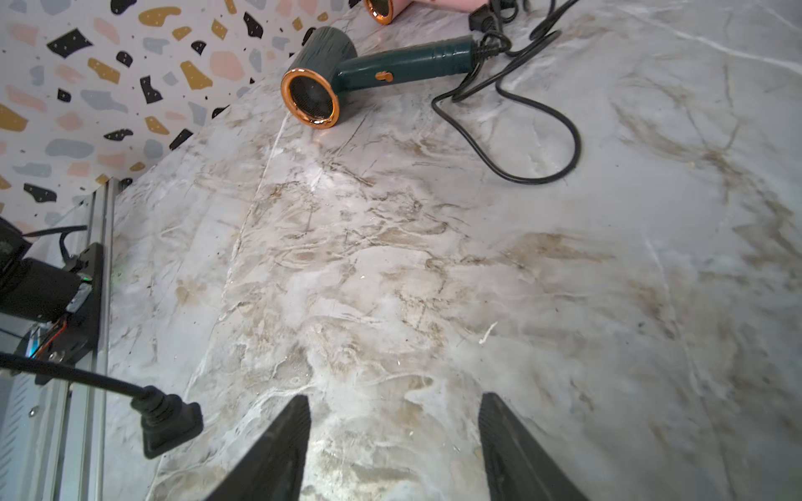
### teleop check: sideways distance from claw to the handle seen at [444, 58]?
right by 5.1 cm

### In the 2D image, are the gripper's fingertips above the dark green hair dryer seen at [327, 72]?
no

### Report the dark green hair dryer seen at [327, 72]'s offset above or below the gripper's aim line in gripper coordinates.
up by 11.4 cm

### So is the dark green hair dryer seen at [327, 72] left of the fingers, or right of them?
left

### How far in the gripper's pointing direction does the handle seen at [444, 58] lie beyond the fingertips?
30.0 cm

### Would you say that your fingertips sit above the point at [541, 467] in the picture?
yes

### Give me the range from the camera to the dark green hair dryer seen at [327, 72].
33.6 cm

